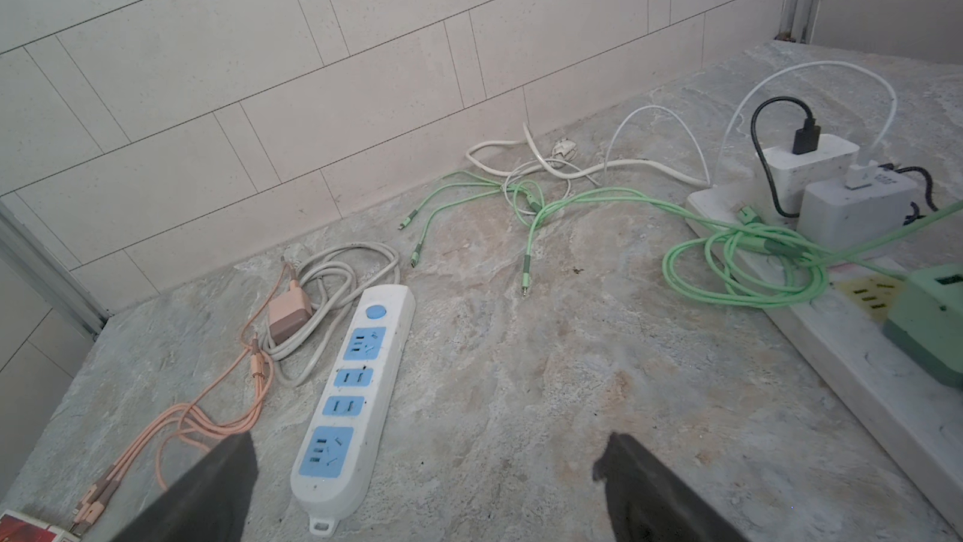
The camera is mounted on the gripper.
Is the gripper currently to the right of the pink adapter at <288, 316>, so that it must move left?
yes
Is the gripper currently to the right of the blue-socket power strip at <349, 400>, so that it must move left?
yes
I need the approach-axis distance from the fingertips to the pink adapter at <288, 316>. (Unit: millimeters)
Estimated 267 mm.
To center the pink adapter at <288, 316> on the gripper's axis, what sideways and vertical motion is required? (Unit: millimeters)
You'd move 146 mm left and 187 mm down.
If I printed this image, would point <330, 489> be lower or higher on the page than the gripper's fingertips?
In the image, point <330, 489> appears lower than the gripper's fingertips.
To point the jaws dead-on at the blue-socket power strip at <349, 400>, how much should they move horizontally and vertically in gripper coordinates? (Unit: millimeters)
You'd move 62 mm left and 173 mm down.
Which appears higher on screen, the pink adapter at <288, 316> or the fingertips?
In the image, the pink adapter at <288, 316> appears higher than the fingertips.
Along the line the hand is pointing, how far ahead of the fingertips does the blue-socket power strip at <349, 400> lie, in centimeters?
It's 15.7 cm.
